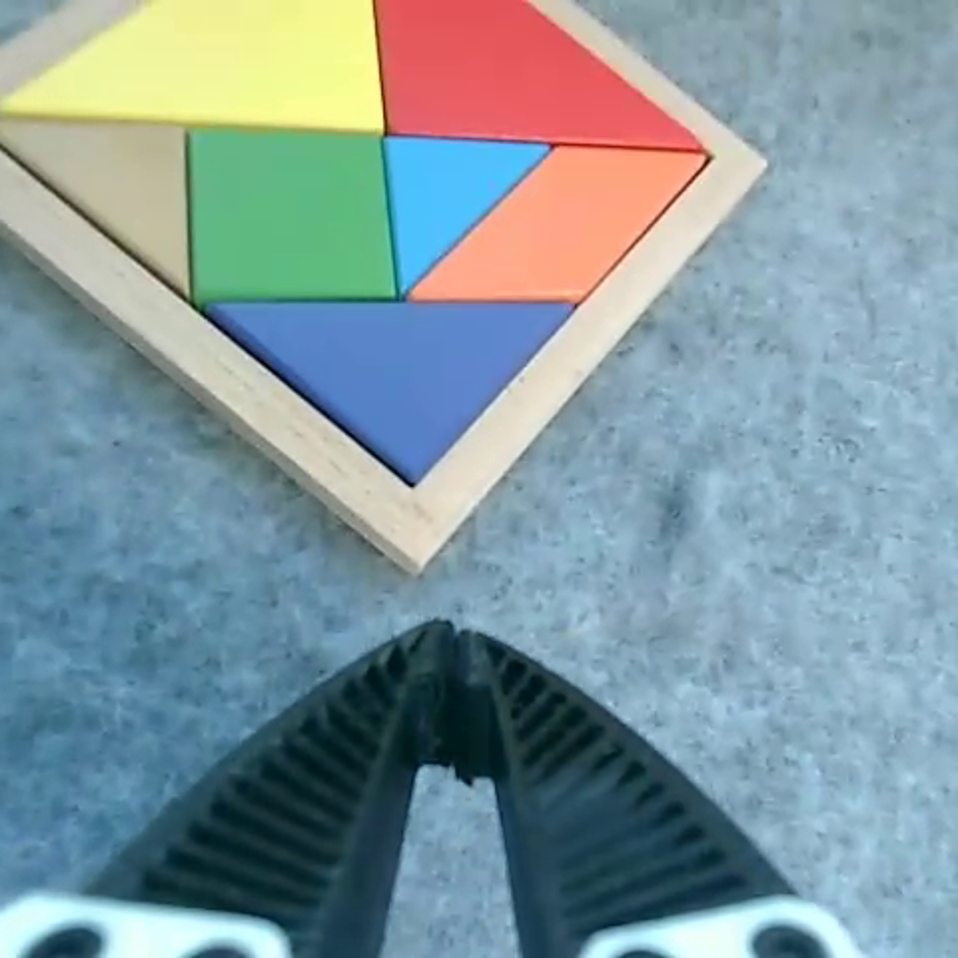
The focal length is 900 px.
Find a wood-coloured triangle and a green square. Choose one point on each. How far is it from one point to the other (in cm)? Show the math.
Wood-coloured triangle: pixel (106, 180), depth: about 16.0 cm
Green square: pixel (286, 210), depth: about 16.5 cm
Difference across the image: about 3.1 cm
Depth difference = 16.5 - 16.0 = 0.5 cm
Distance = sqrt(difference across the image^2 + depth difference^2) = sqrt(3.1^2 + 0.5^2) = 3.1 cm
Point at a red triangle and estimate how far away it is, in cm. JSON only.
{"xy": [505, 68], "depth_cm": 18.7}
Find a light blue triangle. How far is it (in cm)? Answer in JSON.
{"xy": [446, 190], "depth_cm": 17.4}
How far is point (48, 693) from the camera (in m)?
0.141
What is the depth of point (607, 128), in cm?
18.9
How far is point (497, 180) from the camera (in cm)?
17.8
